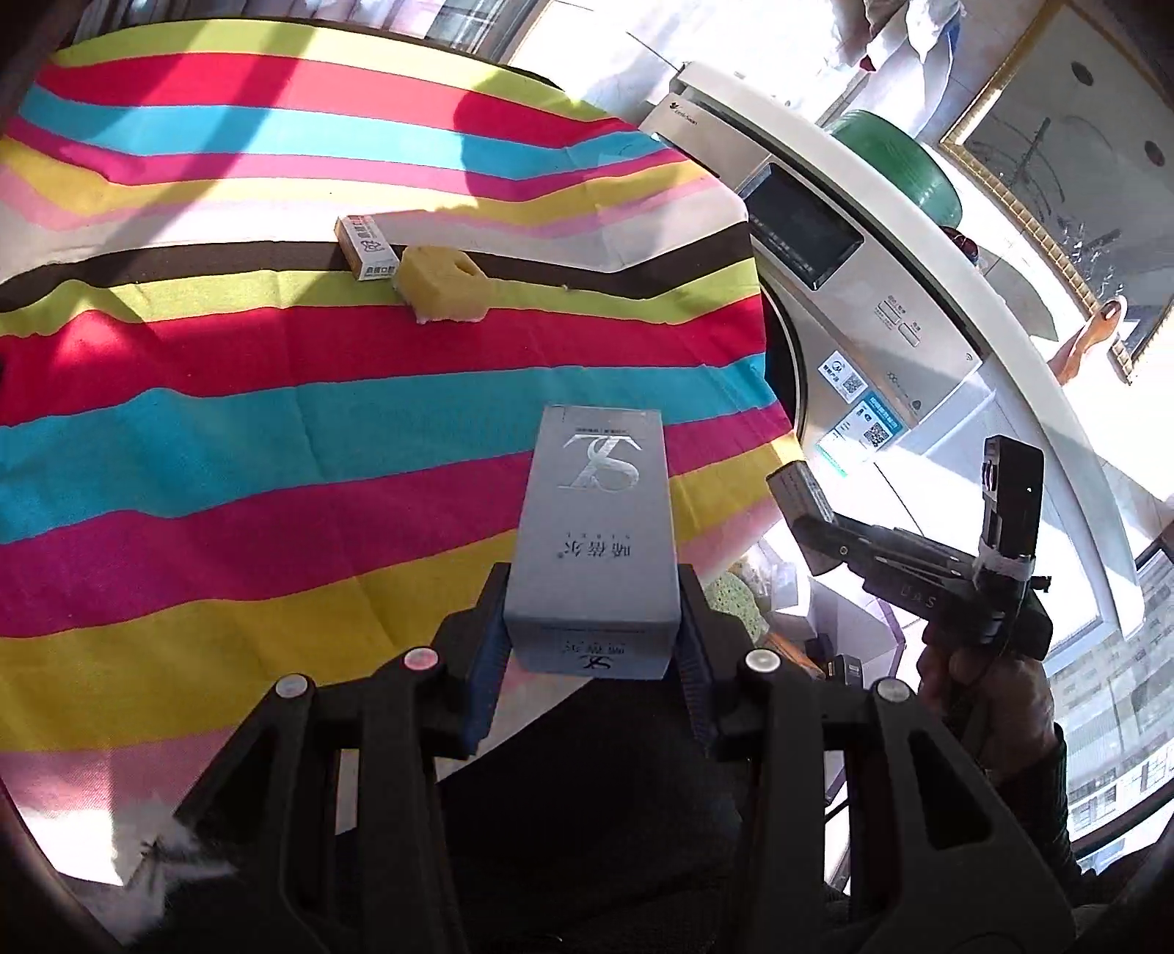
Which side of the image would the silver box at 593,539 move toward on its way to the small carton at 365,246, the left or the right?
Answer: Left.
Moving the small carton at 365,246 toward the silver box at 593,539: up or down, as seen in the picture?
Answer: Down.
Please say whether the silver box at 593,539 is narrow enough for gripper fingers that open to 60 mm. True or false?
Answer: True.
